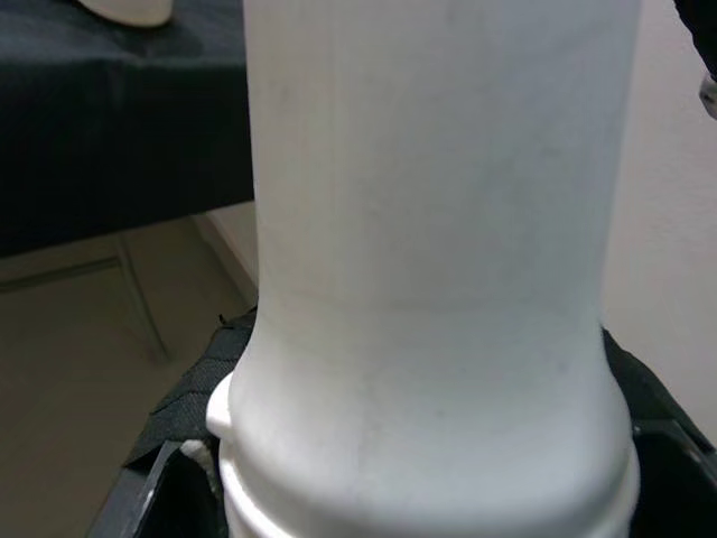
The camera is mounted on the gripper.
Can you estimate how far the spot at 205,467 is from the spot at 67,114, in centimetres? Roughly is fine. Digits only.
22
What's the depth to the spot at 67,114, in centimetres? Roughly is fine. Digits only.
22
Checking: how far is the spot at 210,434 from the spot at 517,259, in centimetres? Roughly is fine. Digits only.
5
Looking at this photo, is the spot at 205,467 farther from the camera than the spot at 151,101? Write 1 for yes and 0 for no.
0
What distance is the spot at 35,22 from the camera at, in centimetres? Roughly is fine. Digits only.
21
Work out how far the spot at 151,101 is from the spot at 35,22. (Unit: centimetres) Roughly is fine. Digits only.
6
